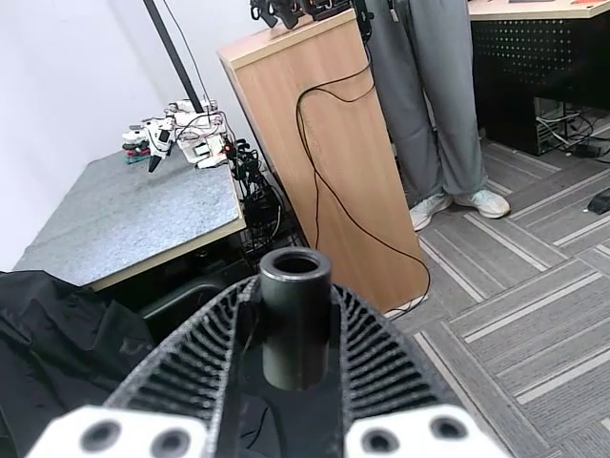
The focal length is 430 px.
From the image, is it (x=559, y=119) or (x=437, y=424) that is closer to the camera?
(x=437, y=424)

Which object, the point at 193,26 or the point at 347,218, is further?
the point at 193,26

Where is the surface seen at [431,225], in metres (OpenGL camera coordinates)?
(0.494, -0.007, -1.657)

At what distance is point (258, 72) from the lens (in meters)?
0.84

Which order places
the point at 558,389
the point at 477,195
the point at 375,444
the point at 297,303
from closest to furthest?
the point at 375,444
the point at 297,303
the point at 558,389
the point at 477,195

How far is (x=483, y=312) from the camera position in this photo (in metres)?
1.22

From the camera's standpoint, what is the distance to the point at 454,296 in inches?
51.66

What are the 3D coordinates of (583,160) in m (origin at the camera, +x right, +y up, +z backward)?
(1.092, 0.244, -1.681)

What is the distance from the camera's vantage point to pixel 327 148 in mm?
960

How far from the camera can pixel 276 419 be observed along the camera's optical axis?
2.321 ft

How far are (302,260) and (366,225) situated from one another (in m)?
0.97

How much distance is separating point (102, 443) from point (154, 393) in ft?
0.05

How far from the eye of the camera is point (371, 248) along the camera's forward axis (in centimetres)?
113.4

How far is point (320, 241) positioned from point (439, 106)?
0.62 m

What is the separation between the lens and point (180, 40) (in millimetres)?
1362

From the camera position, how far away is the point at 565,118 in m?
1.74

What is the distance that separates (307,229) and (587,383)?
716 mm

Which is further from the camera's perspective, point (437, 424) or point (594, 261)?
point (594, 261)

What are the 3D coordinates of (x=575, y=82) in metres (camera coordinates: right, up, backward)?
(0.932, 0.482, -1.477)

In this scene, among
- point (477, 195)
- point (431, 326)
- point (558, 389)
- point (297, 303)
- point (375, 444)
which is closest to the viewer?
point (375, 444)

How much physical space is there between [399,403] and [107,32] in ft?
5.08

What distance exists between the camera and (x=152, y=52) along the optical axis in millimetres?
1395

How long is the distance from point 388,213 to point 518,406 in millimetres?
527
